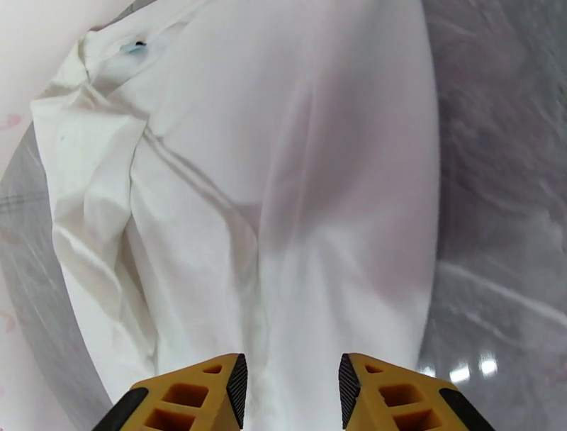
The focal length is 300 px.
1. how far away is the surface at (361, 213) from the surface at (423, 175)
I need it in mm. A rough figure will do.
30 mm
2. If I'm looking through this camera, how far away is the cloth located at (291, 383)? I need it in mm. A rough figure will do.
148 mm
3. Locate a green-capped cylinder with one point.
not in this picture
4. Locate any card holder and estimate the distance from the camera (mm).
no card holder in this image
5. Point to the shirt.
(284, 176)
